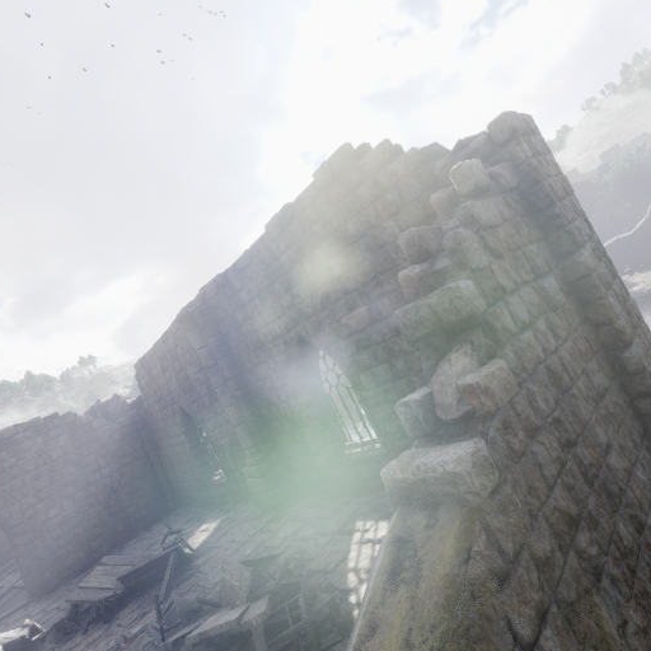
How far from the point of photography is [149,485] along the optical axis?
19.4 meters

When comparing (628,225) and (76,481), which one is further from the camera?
(628,225)

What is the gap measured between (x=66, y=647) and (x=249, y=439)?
20.9ft

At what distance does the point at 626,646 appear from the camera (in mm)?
3473

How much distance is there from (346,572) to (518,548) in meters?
4.99

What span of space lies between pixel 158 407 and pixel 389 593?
1705 centimetres

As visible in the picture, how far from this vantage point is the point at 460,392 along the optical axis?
365cm

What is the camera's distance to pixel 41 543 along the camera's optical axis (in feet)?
53.6

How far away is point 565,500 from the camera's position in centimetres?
374

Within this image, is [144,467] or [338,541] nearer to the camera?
[338,541]

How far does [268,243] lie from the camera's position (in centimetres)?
1000

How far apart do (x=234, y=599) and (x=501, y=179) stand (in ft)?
27.7

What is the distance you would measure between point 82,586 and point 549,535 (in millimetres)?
13265

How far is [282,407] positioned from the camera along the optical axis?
11664 millimetres

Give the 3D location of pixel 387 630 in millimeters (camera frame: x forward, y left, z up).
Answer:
(2611, -382, -1902)

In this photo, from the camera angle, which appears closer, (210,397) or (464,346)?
(464,346)

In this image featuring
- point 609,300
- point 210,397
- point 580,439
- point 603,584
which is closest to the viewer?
point 603,584

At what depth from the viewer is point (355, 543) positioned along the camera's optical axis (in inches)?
315

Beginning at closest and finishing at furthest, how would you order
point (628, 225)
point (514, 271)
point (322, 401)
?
point (514, 271), point (322, 401), point (628, 225)

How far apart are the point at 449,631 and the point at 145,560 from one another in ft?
40.2

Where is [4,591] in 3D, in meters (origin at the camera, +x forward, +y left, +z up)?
(17.78, 13.97, -11.55)

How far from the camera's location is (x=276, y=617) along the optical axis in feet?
21.8

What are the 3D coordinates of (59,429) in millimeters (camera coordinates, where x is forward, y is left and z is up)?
(17944, 11808, -4562)
